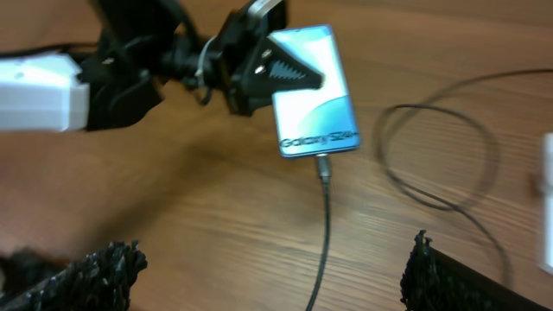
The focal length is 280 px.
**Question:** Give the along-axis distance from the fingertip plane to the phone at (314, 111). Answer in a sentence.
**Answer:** The forward offset of the phone at (314, 111) from the gripper's fingertips along the tool axis is 18.7 centimeters.

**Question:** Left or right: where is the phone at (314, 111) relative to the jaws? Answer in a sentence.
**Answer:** Compared with the jaws, the phone at (314, 111) is off to the right.

